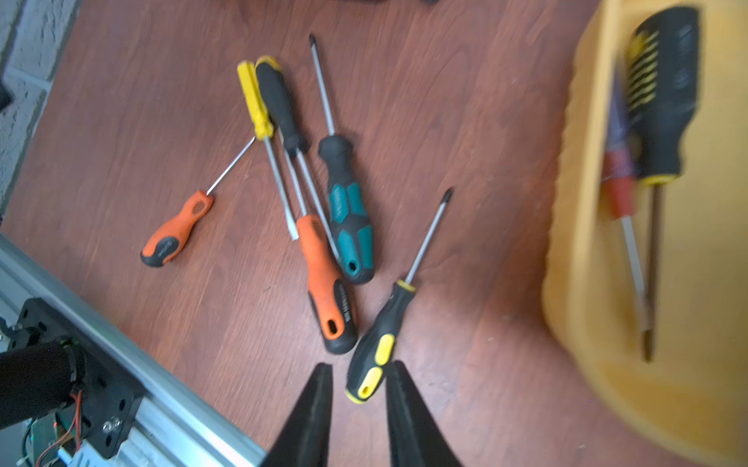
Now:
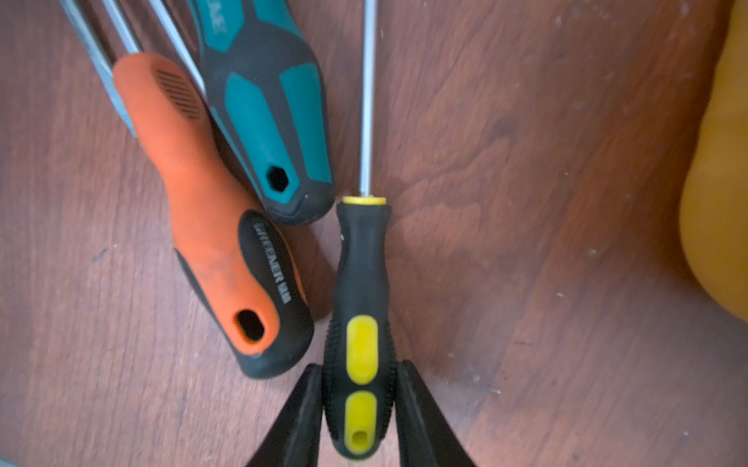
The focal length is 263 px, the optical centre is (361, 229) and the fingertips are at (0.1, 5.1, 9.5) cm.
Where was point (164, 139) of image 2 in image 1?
[311, 247]
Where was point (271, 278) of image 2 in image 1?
[342, 309]
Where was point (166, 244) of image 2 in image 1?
[297, 288]
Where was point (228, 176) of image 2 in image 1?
[333, 264]
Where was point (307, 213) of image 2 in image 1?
[361, 280]
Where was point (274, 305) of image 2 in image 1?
[343, 321]
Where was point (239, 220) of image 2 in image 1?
[334, 282]
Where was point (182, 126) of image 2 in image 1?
[318, 243]
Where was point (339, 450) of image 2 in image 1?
[353, 395]
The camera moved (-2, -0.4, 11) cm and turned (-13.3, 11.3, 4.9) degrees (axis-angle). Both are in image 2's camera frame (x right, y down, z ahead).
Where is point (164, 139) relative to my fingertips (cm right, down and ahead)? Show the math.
Same point in image 1: (311, 247)
Lens distortion: small
Without the rotation = (311, 247) rotated by (13.3, -11.3, -4.9) degrees = (253, 192)
Parallax in x = 253 - 164 = 89 px
Pixels from centre = 253 - 361 = -108 px
Depth = (focal length * move right - pixels from centre * move ahead) / parallax = (263 * (-2) - (-108) * 11) / 89 = (-526 - (-1188)) / 89 = 662 / 89 = 7.4 cm
Right of the camera: about -5.6 cm
Down from the camera: about -2.4 cm
Offset = (right, down, depth) - fingertips = (-5.6, -2.4, 7.4) - (0.1, 5.1, 9.5) = (-5.7, -7.5, -2.1) cm
Between the fingers? no
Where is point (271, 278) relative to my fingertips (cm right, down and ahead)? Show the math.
Same point in image 1: (342, 309)
Lens distortion: small, but non-square pixels can throw off triangulation
Estimated depth: about 8.1 cm
Right of the camera = (x - centre x) * depth / focal length = (271 - 361) * 8.1 / 263 = -2.8 cm
Down from the camera = (y - centre y) * depth / focal length = (278 - 229) * 8.1 / 263 = 1.5 cm
Offset = (right, down, depth) - fingertips = (-2.8, 1.5, 8.1) - (0.1, 5.1, 9.5) = (-2.9, -3.6, -1.4) cm
Between the fingers? no
